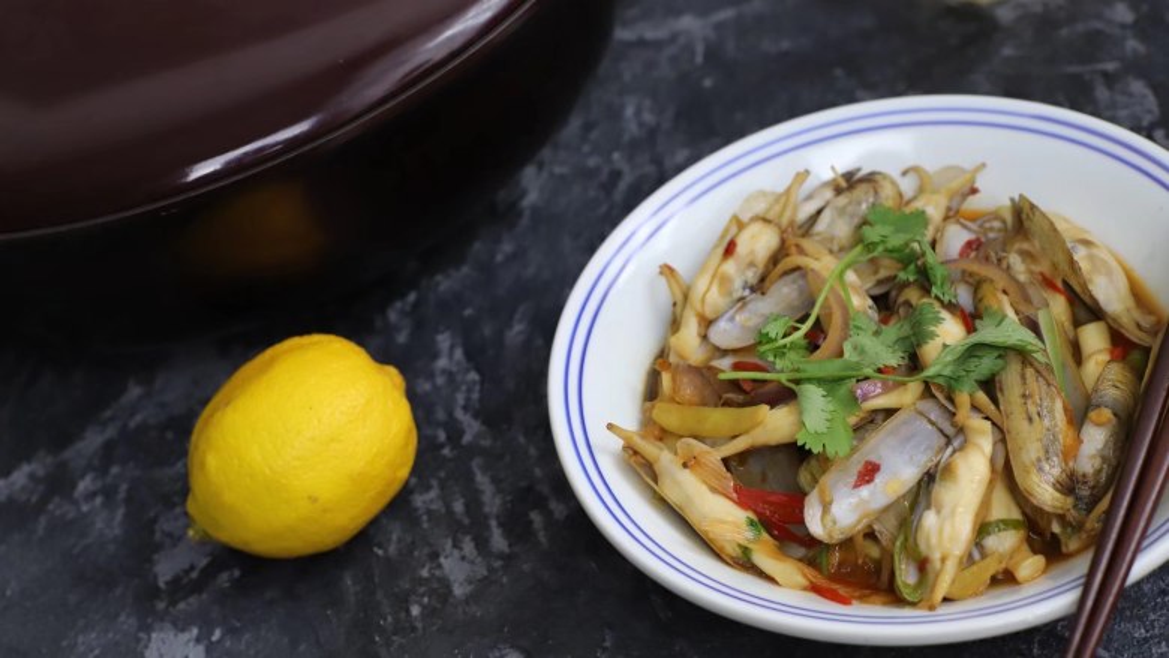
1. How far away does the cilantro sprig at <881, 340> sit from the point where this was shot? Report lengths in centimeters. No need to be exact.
Its depth is about 66cm.
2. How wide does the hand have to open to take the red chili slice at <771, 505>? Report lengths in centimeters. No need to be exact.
Best guess: 1cm.
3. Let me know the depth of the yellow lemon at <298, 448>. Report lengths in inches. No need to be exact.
Looks like 27in.
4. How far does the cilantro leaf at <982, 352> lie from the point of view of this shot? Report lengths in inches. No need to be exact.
26in or so.
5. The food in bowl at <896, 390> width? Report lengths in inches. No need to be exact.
Probably around 7in.
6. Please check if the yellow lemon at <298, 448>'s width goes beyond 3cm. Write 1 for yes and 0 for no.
1
